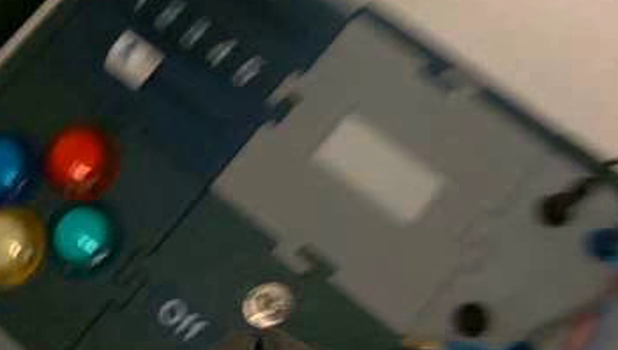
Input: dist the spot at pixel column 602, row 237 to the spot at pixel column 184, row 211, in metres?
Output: 0.166 metres
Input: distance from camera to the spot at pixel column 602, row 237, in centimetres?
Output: 30.9 centimetres
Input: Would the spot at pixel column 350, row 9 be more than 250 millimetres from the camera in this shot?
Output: yes
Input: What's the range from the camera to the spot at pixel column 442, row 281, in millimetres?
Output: 304 millimetres
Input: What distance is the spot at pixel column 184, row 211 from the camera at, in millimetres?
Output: 307 millimetres
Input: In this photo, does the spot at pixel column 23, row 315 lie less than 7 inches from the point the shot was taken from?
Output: no
